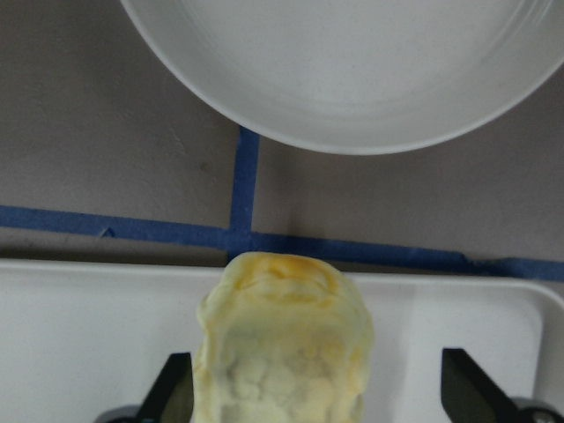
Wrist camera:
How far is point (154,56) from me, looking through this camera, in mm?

The camera is 177 millimetres from point (154,56).

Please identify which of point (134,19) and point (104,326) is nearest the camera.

Point (134,19), it seems.

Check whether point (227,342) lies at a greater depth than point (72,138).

No

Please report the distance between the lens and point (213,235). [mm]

Somewhere near 189 millimetres.

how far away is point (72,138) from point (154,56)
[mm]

Close to 51 millimetres.

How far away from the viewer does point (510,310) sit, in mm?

192 millimetres, roughly.

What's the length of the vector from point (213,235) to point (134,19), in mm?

About 93 millimetres apart.

